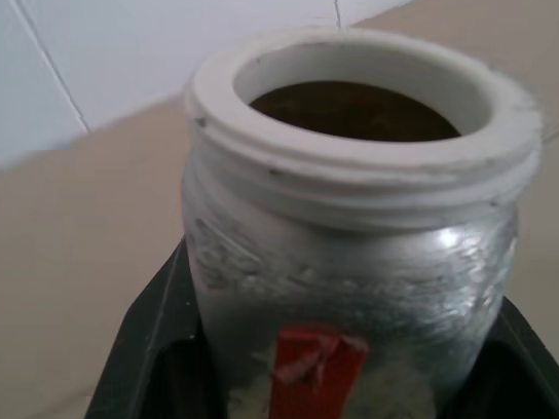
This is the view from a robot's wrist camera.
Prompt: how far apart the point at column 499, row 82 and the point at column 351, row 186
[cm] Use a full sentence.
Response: The straight-line distance between the point at column 499, row 82 and the point at column 351, row 186 is 2.7 cm.

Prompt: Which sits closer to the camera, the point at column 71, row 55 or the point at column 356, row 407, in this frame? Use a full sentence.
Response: In the depth comparison of the point at column 71, row 55 and the point at column 356, row 407, the closer one is the point at column 356, row 407.

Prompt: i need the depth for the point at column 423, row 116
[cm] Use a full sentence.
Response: The distance from the camera to the point at column 423, row 116 is 6.3 cm.

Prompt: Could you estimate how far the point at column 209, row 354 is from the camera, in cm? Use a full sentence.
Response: The camera is separated from the point at column 209, row 354 by 6.3 cm.

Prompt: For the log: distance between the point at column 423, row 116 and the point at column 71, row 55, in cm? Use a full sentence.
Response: The estimated distance from the point at column 71, row 55 to the point at column 423, row 116 is 55.3 cm.

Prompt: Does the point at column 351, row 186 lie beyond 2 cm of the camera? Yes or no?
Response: Yes.

